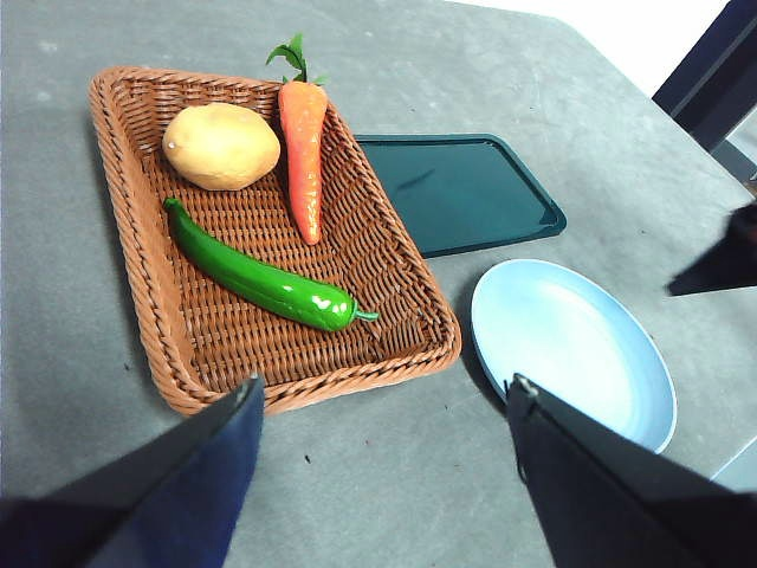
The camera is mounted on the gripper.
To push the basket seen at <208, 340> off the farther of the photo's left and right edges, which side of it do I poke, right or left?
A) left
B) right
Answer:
A) left
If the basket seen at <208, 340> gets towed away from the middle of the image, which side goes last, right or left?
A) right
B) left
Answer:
A) right
